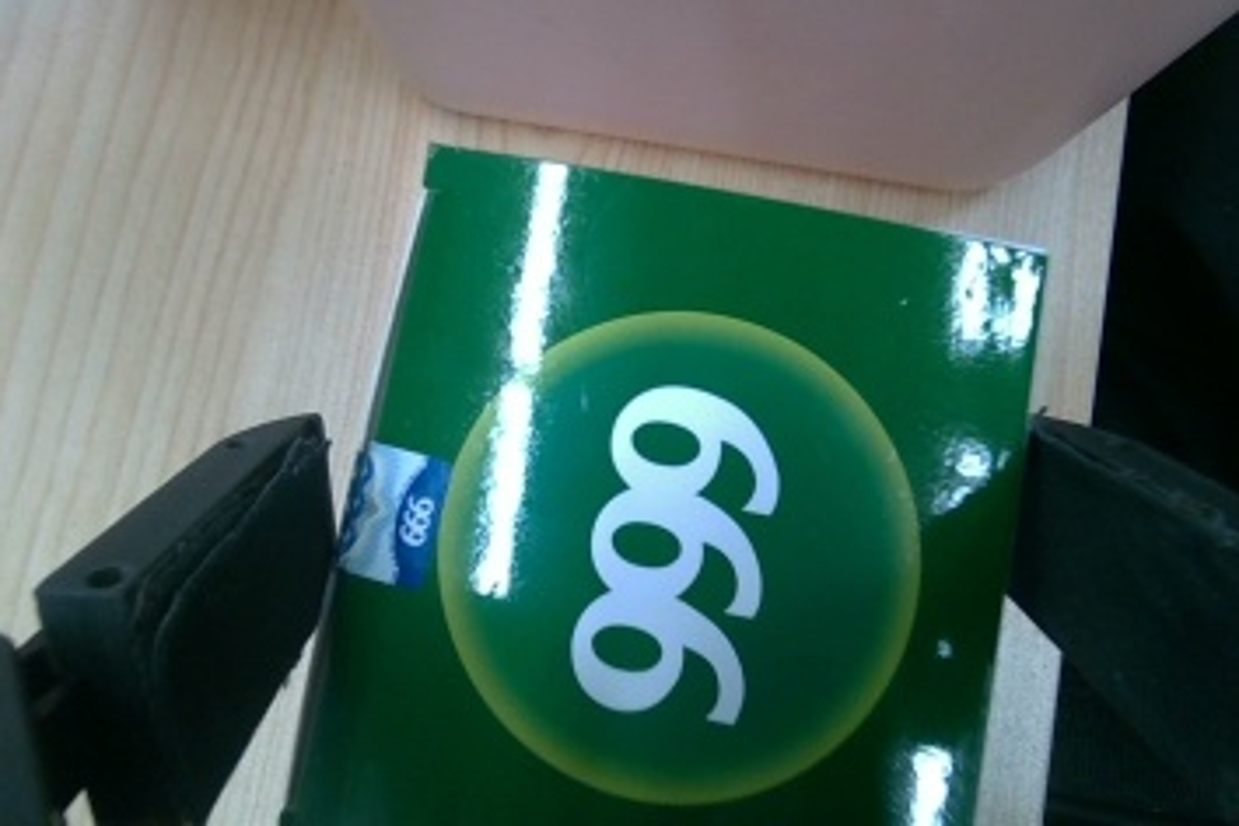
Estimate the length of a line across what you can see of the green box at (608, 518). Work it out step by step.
Physical span ~ 7.7 cm
Opposite edges: (356, 482), (1007, 575)
Apparent span = sqrt((1007 - 356)**2 + (575 - 482)**2) = 658 px
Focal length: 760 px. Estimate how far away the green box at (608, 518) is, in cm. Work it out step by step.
Depth = focal length * physical span / apparent span = 760 * 7.7 / 658 = 8.9 cm
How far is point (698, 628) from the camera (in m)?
0.087
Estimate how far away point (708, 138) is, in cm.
20.4
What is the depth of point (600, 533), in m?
0.089
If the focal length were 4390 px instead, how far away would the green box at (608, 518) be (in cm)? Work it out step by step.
Depth = focal length * physical span / apparent span = 4390 * 7.7 / 658 = 51.4 cm
